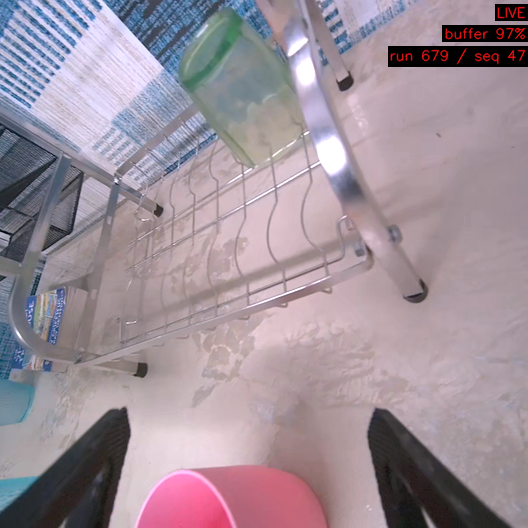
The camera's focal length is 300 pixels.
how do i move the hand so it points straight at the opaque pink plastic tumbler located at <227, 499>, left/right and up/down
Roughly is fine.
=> left: 1 cm; down: 7 cm
